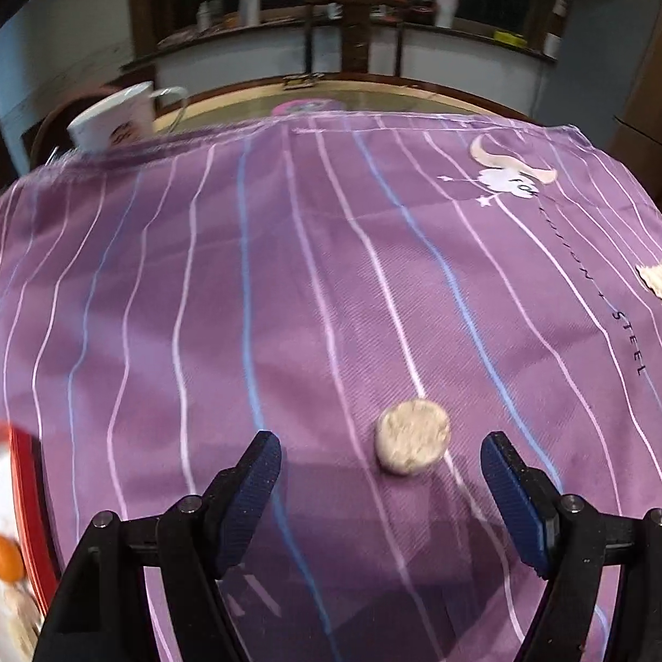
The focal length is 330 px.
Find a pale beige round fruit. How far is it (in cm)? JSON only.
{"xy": [414, 431], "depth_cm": 13.3}
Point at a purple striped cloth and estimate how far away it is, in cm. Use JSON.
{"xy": [150, 304], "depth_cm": 17.6}
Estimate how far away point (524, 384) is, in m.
0.175
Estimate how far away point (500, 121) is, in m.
0.379
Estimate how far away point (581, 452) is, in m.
0.156
